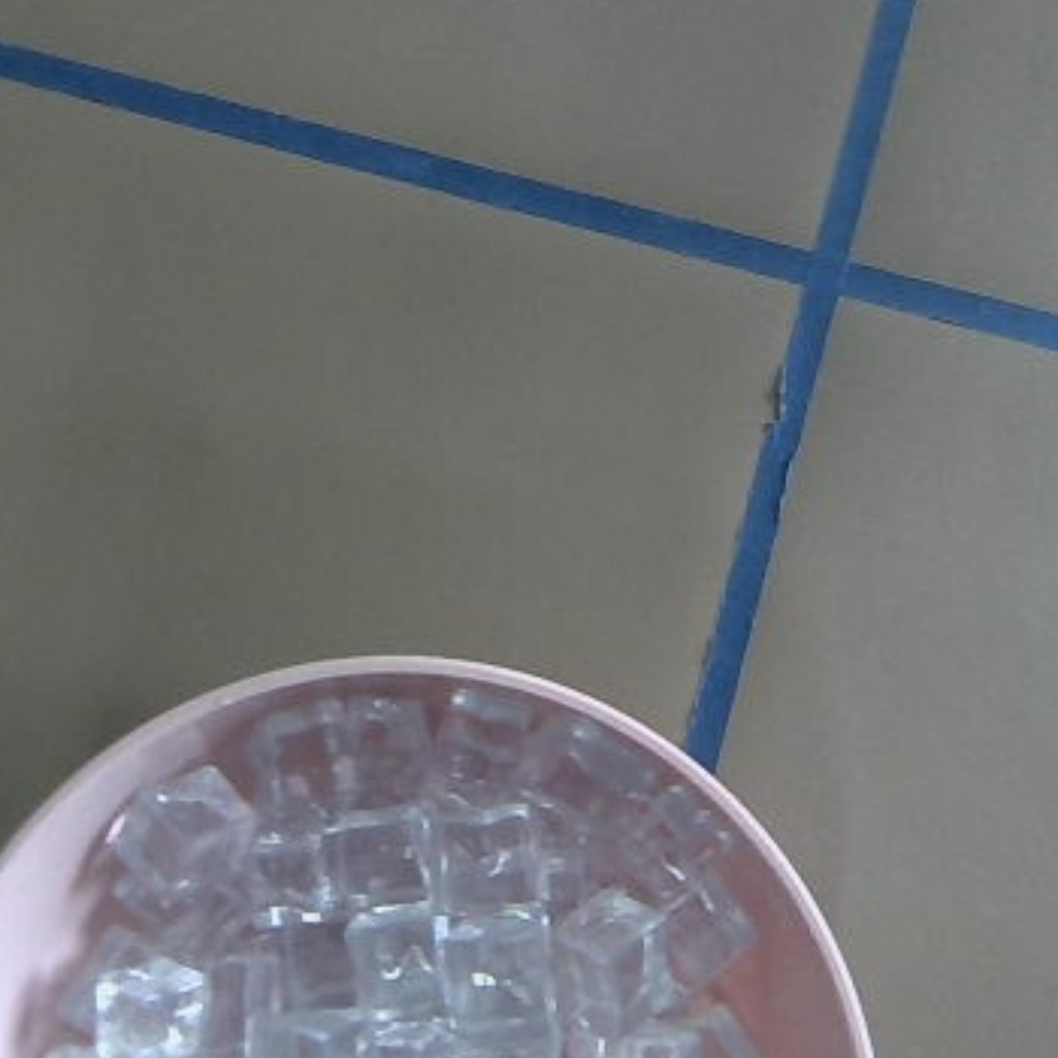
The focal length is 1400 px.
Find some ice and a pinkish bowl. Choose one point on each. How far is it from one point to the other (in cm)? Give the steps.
Ice: at (182, 835), depth ≈ 32.7 cm
Pinkish bowl: at (40, 905), depth ≈ 31.8 cm
Offset across the image ≈ 3.3 cm
Depth offset = 32.7 - 31.8 = 0.9 cm
Distance = √(offset across the image² + depth offset²) = √(3.3² + 0.9²) = 3.4 cm
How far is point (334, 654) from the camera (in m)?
0.390
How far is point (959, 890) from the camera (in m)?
0.385
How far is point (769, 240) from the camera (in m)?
0.398
